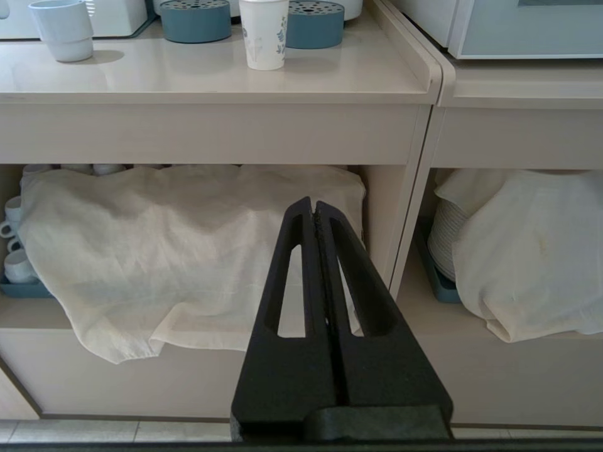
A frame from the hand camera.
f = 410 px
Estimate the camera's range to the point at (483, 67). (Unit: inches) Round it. 23
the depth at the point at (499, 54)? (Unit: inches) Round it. 23
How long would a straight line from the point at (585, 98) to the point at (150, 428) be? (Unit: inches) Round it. 44
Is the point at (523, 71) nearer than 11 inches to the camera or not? no
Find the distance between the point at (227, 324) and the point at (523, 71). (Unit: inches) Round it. 26
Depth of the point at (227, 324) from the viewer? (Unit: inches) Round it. 32
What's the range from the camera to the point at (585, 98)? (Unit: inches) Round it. 20
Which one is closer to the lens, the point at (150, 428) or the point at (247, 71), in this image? point at (247, 71)
